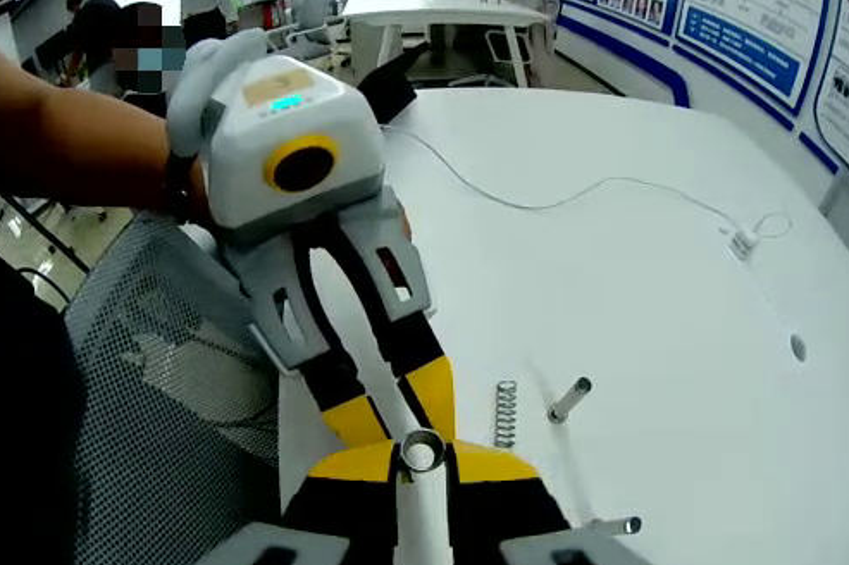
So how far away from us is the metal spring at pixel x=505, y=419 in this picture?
25.6 cm or so.
